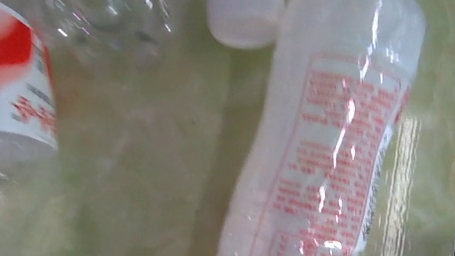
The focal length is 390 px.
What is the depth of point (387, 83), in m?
0.132
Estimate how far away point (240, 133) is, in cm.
18.8
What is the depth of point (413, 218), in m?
0.186
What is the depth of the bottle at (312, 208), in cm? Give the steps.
Physical size ≈ 5.0 cm
Edge pixels: (237, 186), (370, 225)
Apparent size = sqrt((370 - 237)^2 + (225 - 186)^2) = 139 px
Depth = focal length * physical size / apparent size = 390 * 5.0 / 139 = 14.0 cm
